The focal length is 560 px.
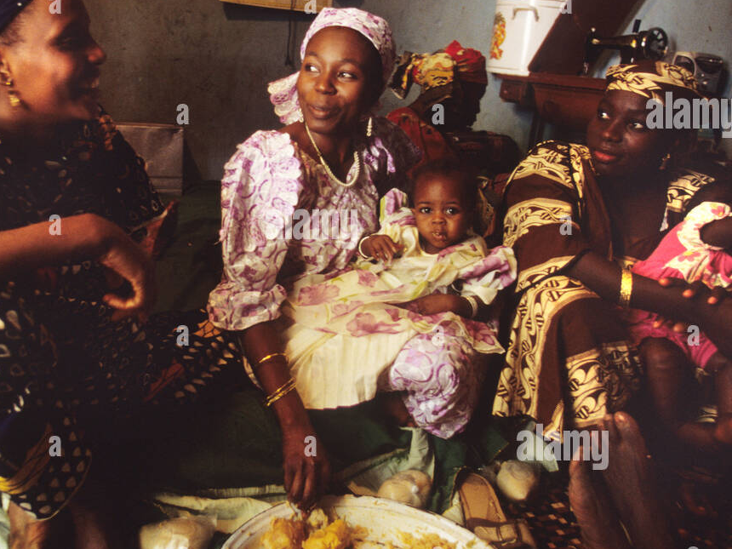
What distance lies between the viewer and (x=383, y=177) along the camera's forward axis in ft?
5.01

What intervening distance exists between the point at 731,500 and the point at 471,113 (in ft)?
5.09

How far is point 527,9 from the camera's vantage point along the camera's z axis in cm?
234

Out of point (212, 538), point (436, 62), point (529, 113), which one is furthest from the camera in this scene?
point (529, 113)

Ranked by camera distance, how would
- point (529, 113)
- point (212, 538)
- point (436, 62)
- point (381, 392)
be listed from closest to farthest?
point (212, 538) < point (381, 392) < point (436, 62) < point (529, 113)

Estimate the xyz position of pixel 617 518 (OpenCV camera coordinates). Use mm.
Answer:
(449, 442, 1075)

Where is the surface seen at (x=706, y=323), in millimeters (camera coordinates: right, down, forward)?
(635, 91, 1129)

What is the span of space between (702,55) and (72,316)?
174 centimetres

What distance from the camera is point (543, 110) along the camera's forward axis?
2.16 m

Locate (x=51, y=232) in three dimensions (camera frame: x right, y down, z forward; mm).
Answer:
(-438, -58, 741)

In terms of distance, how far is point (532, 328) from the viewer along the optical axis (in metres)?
1.22

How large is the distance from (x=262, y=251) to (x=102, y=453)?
0.54m

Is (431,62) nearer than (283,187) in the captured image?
No

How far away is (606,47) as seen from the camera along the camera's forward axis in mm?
1720

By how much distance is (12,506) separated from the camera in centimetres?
95

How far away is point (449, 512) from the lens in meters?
1.27

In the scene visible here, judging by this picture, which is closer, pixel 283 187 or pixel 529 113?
pixel 283 187

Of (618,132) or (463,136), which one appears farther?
(463,136)

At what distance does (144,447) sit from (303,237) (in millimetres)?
606

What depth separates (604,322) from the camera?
46.4 inches

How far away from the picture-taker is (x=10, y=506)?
953 millimetres

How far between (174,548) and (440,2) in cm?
263

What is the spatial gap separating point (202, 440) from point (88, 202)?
599 mm
